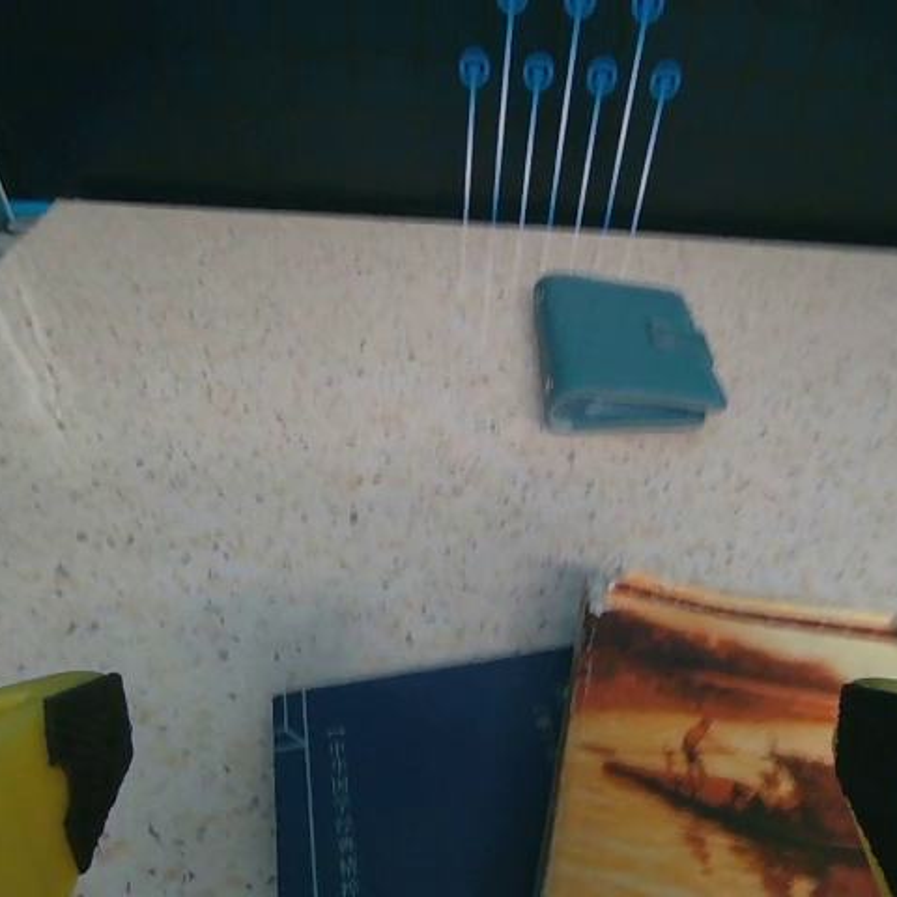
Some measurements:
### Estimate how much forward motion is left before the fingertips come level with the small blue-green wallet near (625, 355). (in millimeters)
245 millimeters

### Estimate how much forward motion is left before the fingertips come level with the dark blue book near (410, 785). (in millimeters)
65 millimeters

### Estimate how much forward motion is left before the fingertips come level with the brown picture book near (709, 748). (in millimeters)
64 millimeters

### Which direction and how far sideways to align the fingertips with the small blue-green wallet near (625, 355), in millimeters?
right by 66 millimeters

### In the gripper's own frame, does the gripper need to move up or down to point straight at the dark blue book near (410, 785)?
down

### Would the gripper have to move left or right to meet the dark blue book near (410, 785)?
left

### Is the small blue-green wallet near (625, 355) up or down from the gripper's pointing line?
down

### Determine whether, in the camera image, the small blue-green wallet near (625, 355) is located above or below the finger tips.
above

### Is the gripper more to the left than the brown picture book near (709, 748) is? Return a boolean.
true

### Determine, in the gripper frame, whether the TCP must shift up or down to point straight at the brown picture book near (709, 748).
down

